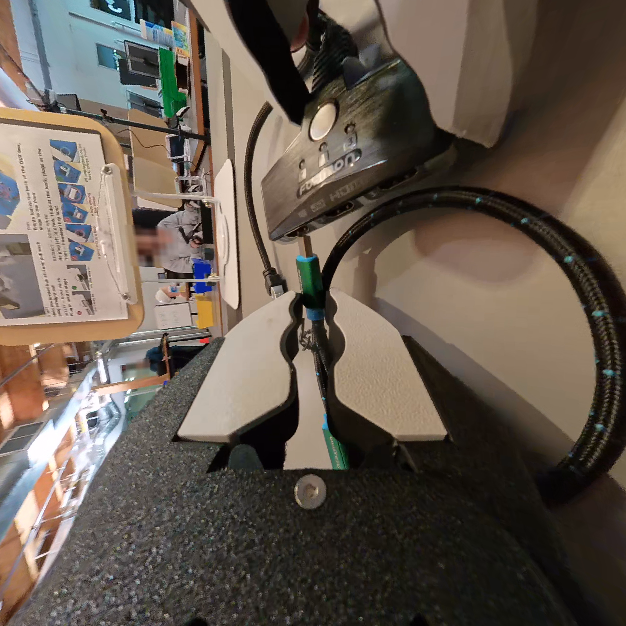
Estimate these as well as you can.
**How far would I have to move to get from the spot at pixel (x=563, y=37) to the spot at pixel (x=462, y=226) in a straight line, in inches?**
2.0

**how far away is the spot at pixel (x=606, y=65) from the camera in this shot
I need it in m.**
0.062

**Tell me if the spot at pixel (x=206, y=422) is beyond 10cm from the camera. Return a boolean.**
false

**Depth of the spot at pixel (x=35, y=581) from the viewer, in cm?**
370.9

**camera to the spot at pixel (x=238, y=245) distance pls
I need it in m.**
0.392

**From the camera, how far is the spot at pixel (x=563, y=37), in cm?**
6.8

